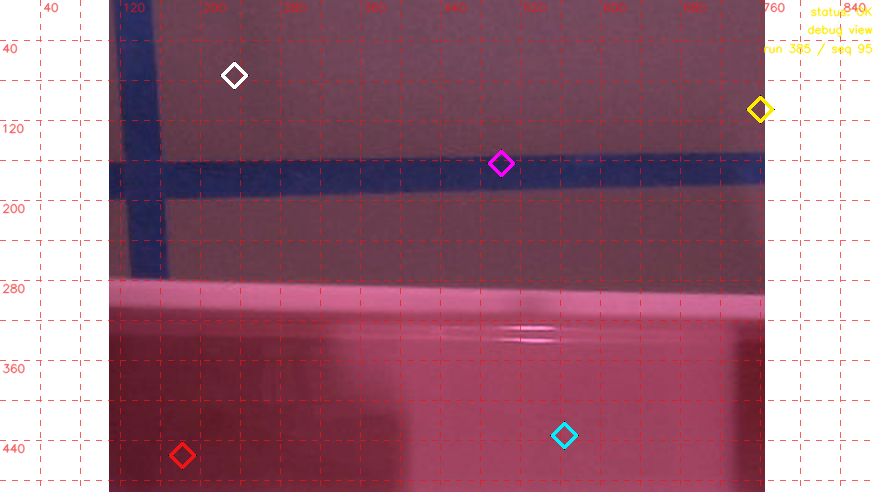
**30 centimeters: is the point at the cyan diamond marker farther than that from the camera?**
No

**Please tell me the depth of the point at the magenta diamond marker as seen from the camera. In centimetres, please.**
25.8 centimeters

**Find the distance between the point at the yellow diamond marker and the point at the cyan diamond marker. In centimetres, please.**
11.9 centimeters

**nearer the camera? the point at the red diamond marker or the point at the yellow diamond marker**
The point at the red diamond marker

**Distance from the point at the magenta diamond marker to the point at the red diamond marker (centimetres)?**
12.3 centimeters

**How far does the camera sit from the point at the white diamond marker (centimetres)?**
24.3 centimeters

